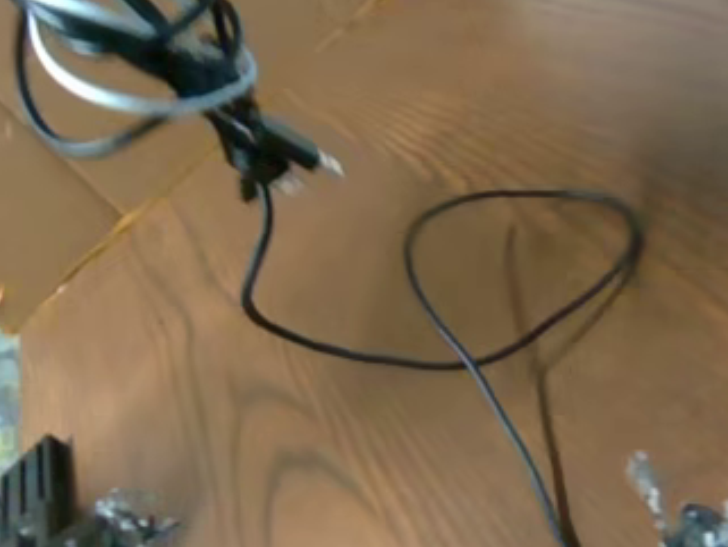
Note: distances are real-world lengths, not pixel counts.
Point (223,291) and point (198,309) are 3.0 centimeters apart.
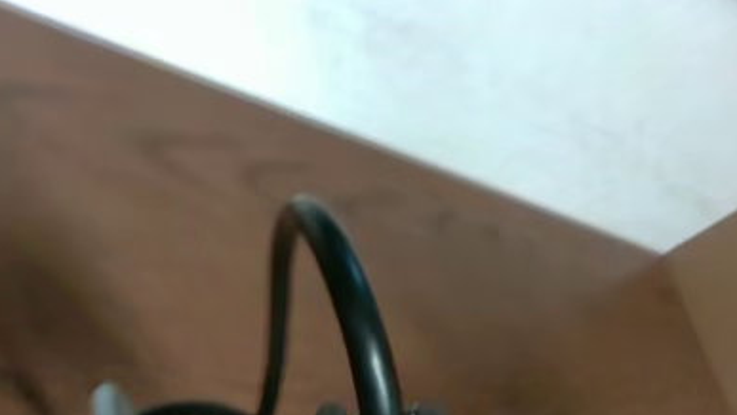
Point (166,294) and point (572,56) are 46.9 centimeters apart.
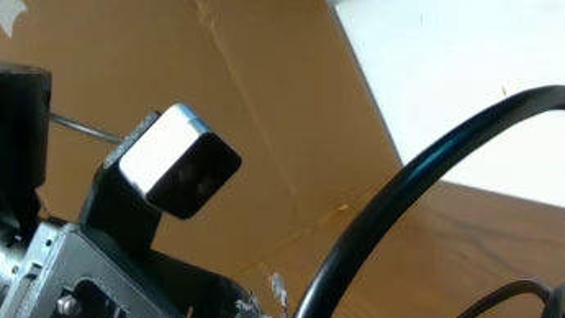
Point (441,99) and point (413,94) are 7.5 centimeters apart.
